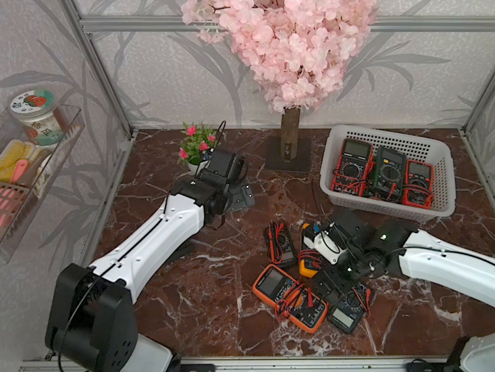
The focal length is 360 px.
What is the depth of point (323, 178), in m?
0.977
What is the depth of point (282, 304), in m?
0.815
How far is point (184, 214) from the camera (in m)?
0.553
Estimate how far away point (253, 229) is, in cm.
98.6
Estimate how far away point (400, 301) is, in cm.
86.4
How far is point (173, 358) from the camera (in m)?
0.656
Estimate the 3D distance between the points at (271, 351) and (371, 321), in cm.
24.1
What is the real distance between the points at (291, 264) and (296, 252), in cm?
3.3
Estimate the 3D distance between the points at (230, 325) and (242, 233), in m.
0.238
